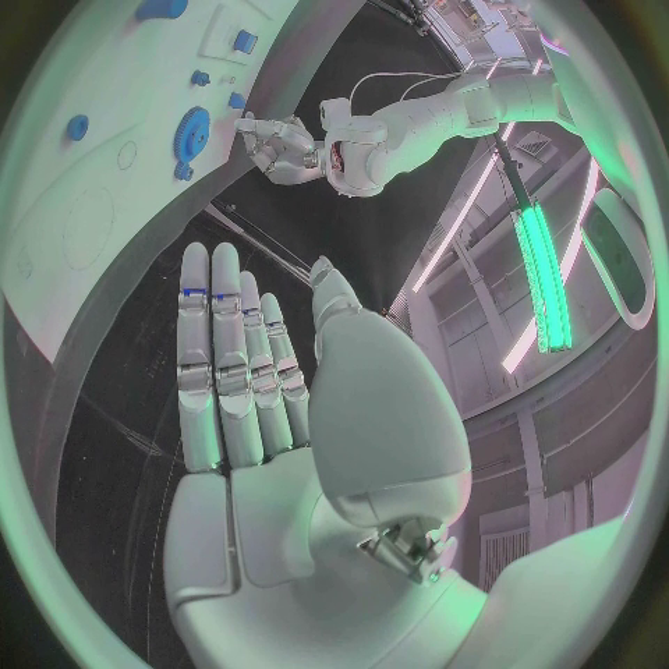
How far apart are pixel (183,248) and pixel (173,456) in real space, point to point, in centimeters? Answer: 70.0 cm
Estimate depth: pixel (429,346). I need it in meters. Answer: 2.092 m
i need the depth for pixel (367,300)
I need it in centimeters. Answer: 135.6 cm
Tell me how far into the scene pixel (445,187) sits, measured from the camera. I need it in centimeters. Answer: 104.7 cm
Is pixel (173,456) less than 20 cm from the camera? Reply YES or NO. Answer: NO
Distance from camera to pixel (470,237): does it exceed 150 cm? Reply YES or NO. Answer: YES
